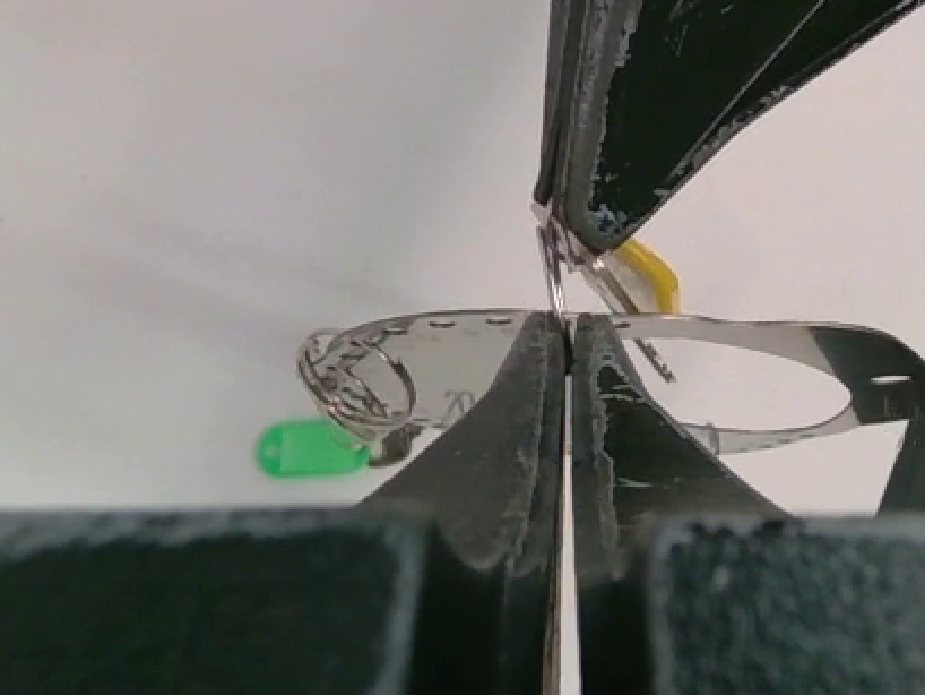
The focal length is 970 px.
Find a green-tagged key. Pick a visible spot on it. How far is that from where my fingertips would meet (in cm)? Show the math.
Where the fingertips would meet: at (571, 333), depth: about 14.9 cm
Green-tagged key: at (306, 449), depth: about 39.2 cm
Ahead = object depth - fingertip depth = 39.2 - 14.9 = 24.3 cm
Right of the fingertips: about -11.0 cm
Down from the fingertips: about 7.6 cm
Straight-line distance = sqrt(ahead^2 + right^2 + down^2) = sqrt(24.3^2 + (-11.0)^2 + 7.6^2) = 27.7 cm
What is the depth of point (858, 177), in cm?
41.6
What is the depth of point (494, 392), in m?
0.110
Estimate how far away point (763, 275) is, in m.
0.404
